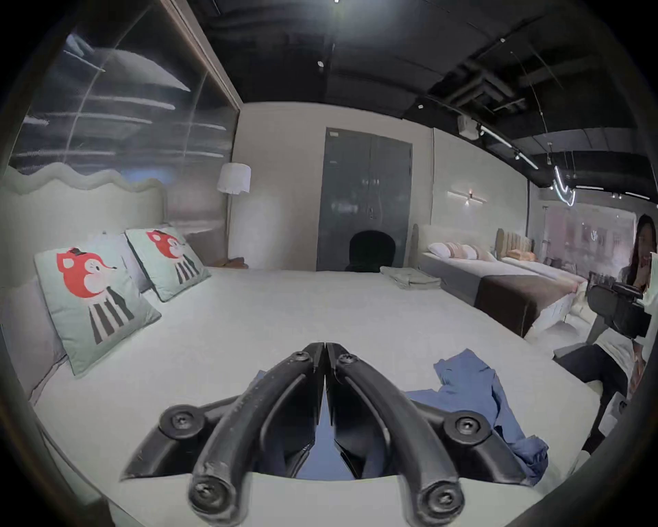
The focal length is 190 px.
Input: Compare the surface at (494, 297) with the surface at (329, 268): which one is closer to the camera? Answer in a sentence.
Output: The nearer one is the surface at (494, 297).
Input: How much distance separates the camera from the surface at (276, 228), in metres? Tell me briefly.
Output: 2.72 meters from the camera.
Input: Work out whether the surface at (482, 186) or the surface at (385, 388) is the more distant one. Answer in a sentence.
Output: The farther one is the surface at (482, 186).
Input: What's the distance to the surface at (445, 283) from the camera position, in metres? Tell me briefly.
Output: Approximately 2.19 meters.
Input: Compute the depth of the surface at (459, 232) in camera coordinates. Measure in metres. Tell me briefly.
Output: Roughly 2.93 meters from the viewpoint.
